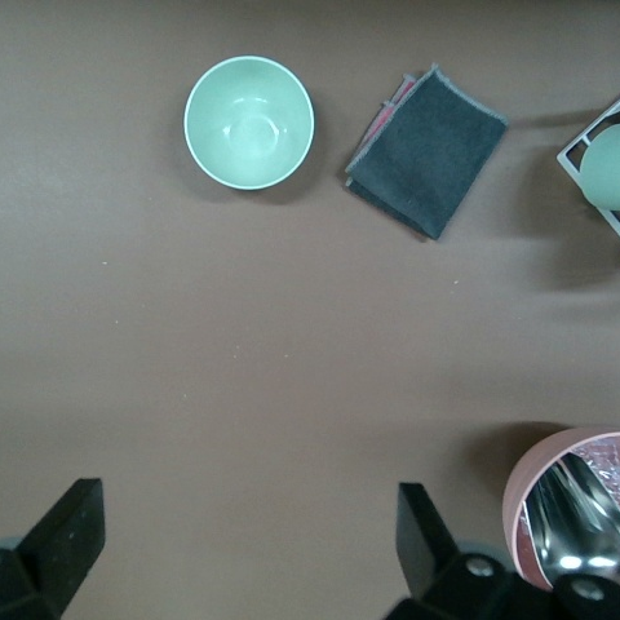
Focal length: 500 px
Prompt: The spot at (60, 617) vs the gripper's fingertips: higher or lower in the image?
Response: The spot at (60, 617) is lower in the image.

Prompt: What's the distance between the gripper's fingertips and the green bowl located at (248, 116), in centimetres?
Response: 42.4 cm, roughly.

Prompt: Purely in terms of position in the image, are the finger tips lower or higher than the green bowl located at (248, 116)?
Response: In the image, the finger tips appear lower than the green bowl located at (248, 116).

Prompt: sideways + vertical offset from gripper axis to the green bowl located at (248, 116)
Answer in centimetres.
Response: Shift 2.5 cm to the left and 21.5 cm up.

